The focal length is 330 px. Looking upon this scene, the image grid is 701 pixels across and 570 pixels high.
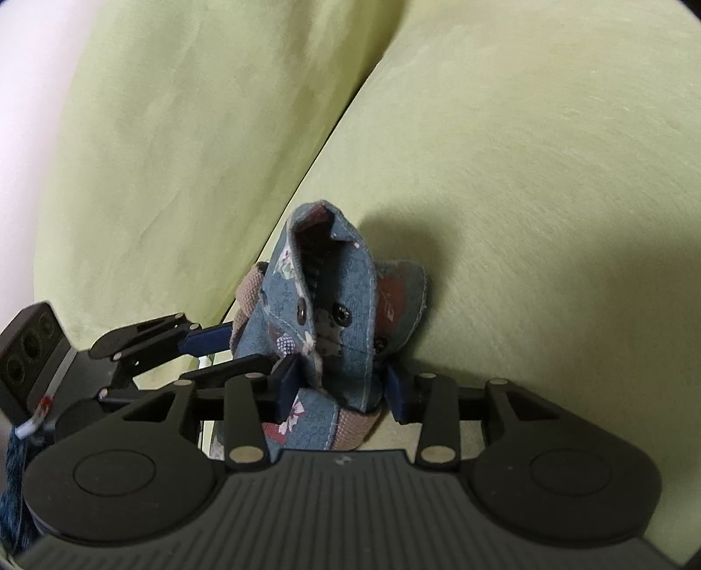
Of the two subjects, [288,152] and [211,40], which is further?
[288,152]

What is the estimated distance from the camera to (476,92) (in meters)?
0.160

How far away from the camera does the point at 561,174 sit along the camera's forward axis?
100mm

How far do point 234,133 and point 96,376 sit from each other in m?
0.331

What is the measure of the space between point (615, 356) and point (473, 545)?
71 millimetres

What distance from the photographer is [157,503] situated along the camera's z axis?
0.126ft

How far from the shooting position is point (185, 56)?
0.297 m

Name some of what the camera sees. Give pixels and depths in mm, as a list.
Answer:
- backrest (197, 145): 378 mm
- snap buttons (303, 312): 124 mm

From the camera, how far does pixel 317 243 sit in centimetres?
13.3

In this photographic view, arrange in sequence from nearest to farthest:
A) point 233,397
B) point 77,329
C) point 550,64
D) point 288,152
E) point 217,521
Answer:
point 217,521, point 233,397, point 550,64, point 288,152, point 77,329

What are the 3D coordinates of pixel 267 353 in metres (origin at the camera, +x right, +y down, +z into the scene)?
(-0.038, 0.032, 0.151)

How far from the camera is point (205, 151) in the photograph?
385 millimetres

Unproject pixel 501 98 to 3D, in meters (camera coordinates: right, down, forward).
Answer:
(0.083, -0.100, 0.139)

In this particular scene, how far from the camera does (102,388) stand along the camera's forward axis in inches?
6.95

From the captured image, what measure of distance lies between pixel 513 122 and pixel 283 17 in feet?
1.088

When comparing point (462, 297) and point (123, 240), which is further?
point (123, 240)

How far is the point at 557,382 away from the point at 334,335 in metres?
0.084

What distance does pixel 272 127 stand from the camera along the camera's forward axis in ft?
1.246
